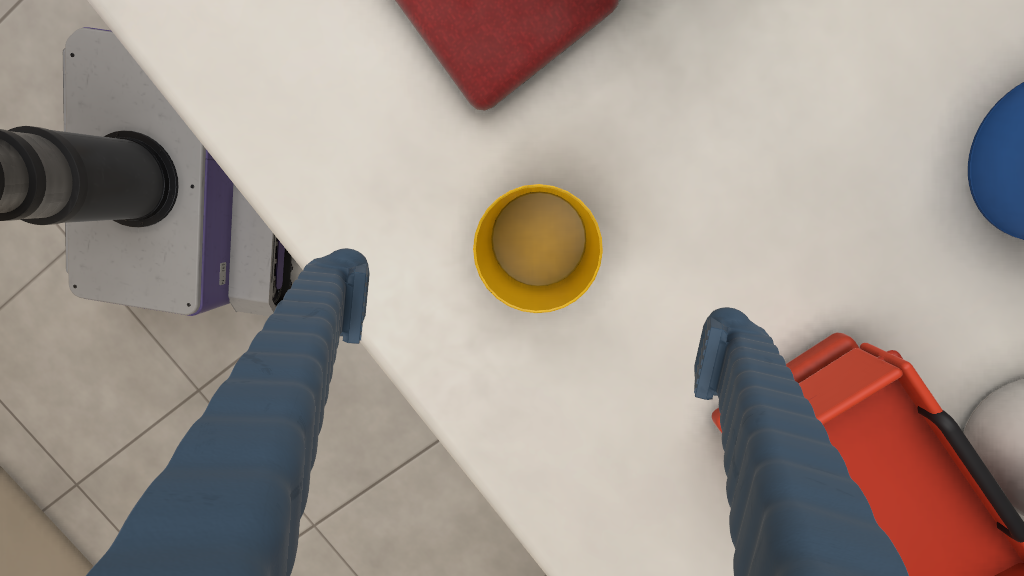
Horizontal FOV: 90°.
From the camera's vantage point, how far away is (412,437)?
140.5 cm

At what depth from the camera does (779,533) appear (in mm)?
98

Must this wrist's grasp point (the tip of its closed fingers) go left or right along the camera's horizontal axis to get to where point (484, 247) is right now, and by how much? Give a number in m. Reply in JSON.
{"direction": "left", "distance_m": 0.035}

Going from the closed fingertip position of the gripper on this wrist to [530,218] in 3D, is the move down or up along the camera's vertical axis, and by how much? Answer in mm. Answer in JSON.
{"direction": "up", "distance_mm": 79}

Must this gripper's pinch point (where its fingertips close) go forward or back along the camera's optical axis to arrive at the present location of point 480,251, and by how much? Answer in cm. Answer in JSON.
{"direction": "forward", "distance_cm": 10.2}

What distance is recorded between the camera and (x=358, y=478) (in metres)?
1.437

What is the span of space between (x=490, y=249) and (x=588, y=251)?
8.6cm

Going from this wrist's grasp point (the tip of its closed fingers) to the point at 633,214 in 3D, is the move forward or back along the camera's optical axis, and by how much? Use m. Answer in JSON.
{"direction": "forward", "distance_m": 0.158}

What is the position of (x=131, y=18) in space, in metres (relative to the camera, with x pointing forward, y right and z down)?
(0.456, -0.337, -0.238)

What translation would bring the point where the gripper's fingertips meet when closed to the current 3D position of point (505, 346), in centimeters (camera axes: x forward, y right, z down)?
(18.7, -1.8, 3.9)

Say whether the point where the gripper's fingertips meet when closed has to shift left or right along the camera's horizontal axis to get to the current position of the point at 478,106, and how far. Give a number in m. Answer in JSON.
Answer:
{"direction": "left", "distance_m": 0.040}

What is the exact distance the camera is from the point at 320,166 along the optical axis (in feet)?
1.540

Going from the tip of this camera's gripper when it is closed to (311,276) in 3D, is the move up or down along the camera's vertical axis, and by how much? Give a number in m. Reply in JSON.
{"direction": "up", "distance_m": 0.023}

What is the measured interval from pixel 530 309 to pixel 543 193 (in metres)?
0.121

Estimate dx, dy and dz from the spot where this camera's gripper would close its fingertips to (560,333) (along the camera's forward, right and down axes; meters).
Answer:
(0.182, 0.034, 0.026)

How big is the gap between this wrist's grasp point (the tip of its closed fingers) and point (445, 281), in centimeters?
19.5

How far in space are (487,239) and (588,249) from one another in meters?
0.087

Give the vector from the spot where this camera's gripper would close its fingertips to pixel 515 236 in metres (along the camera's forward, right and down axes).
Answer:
(0.164, -0.009, -0.064)

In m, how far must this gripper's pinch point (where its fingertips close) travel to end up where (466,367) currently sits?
0.210

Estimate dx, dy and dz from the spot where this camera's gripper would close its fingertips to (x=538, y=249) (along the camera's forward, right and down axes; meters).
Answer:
(0.165, 0.012, -0.052)
